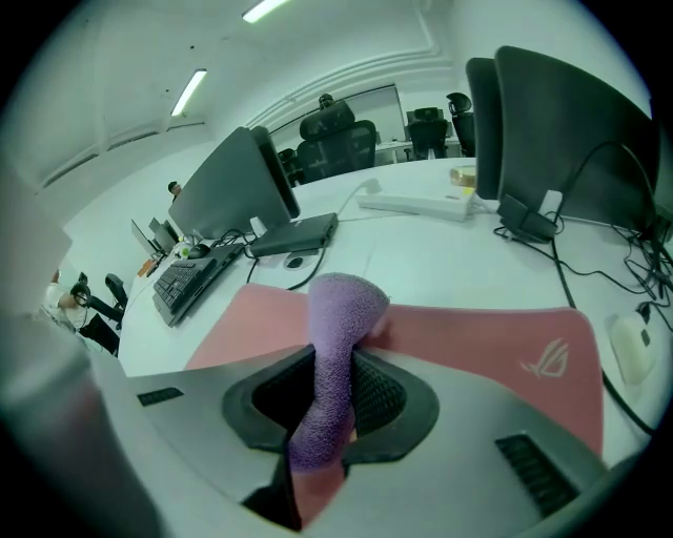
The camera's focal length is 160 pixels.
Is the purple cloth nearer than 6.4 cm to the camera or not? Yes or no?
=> No
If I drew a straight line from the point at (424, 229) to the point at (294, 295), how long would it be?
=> 21.4 cm
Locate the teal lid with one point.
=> This photo doesn't show any teal lid.
